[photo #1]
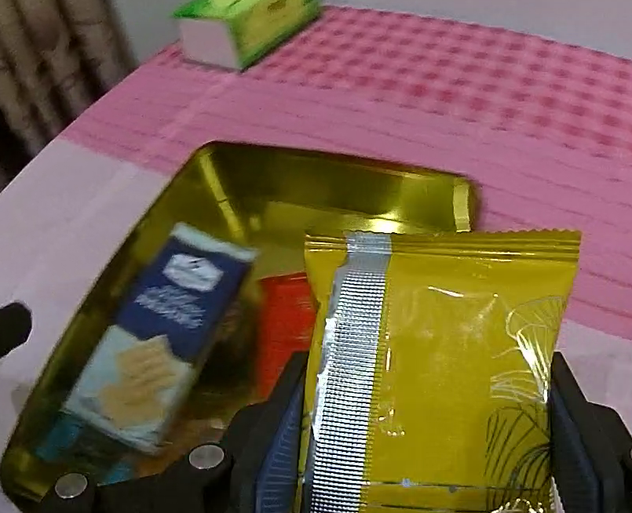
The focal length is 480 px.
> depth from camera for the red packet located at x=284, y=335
22.8 cm.
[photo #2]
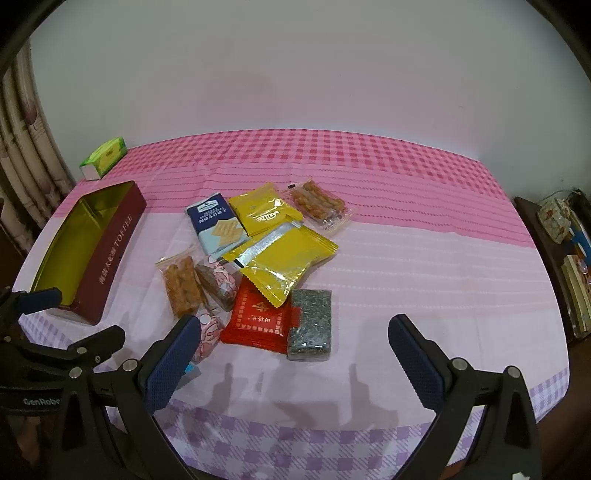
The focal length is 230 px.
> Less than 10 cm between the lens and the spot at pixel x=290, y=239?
No.
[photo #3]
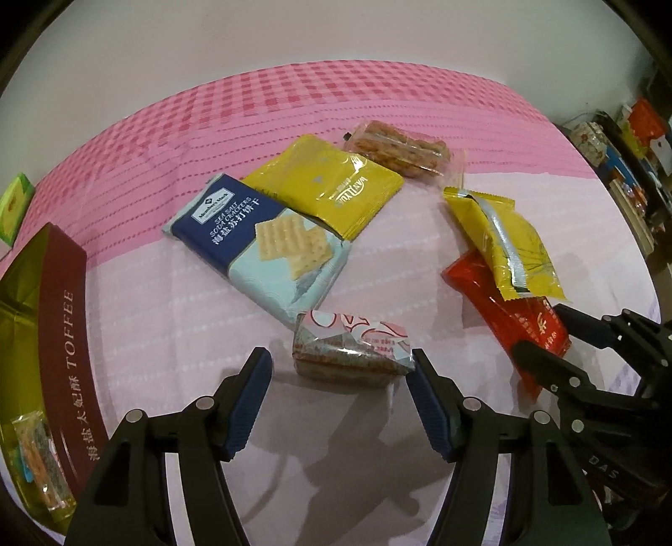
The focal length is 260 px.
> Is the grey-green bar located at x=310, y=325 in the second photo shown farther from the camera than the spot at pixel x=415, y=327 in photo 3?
Yes.
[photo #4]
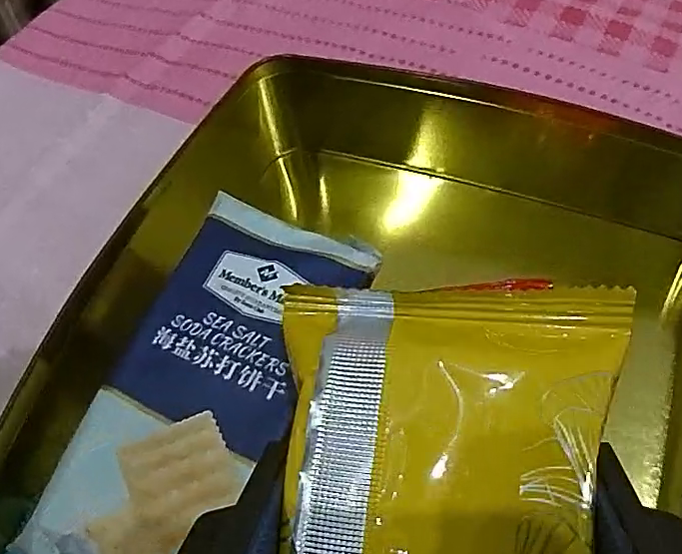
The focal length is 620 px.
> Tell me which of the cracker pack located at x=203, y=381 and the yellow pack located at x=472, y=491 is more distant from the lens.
The cracker pack.
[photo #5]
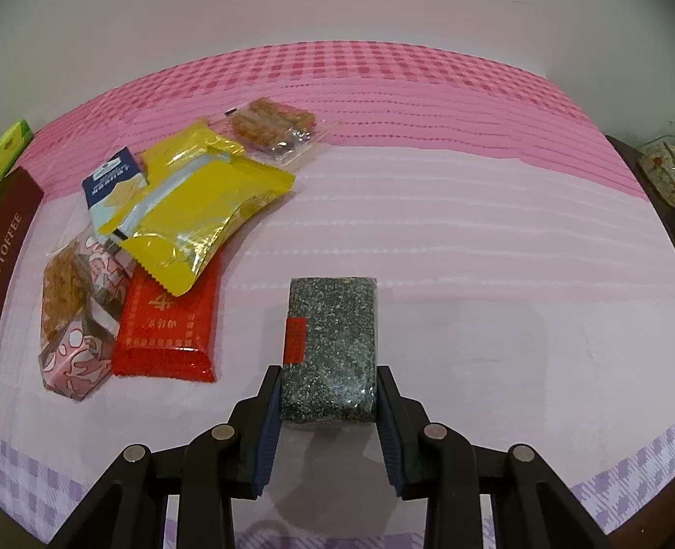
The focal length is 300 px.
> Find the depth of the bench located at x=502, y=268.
16.0 cm.
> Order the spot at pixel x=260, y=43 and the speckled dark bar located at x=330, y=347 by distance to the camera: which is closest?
The speckled dark bar located at x=330, y=347.
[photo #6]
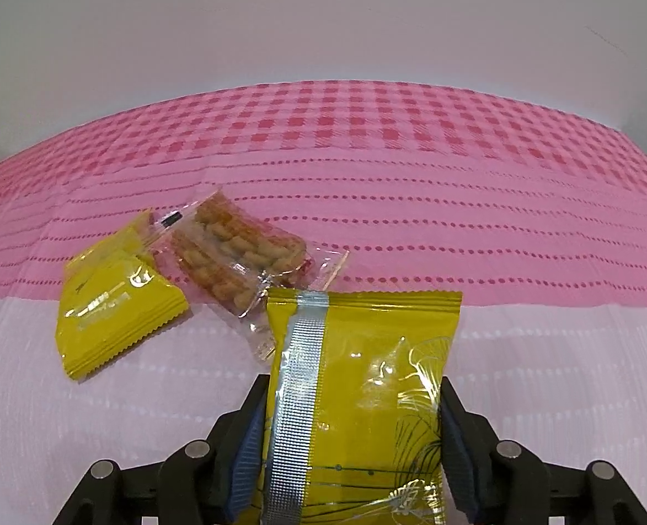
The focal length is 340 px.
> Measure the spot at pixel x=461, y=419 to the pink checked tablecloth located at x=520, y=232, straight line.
13.9 cm.
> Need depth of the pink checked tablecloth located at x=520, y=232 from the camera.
17.7 cm.
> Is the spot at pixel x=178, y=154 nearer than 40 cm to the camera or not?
Yes.
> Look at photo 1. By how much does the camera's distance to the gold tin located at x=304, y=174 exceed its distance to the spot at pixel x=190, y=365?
6.7 cm.
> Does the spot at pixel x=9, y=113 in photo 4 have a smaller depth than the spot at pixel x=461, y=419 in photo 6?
No.
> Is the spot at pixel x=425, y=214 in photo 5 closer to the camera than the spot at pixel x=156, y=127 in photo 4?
Yes.
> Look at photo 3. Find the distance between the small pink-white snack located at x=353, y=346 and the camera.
10.1 cm.
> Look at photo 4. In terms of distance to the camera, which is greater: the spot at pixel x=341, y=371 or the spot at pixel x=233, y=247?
The spot at pixel x=233, y=247.
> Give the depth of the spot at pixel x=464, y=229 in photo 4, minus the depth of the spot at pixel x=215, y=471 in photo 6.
14.8 cm.
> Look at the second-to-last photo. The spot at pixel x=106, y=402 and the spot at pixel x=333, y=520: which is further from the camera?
The spot at pixel x=106, y=402.
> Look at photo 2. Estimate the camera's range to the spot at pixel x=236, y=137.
45.9 cm.
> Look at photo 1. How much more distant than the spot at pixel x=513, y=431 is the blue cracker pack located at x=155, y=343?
13.1 cm.
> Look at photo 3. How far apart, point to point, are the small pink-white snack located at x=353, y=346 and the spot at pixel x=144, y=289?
14.1 cm.
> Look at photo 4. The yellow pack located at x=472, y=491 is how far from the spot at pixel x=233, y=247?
10.1 cm.
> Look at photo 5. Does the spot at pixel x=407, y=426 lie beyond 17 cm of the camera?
No.
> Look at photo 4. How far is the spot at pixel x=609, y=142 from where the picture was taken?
17.7 cm.
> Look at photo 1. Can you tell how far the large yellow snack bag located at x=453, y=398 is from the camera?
9.7 cm.
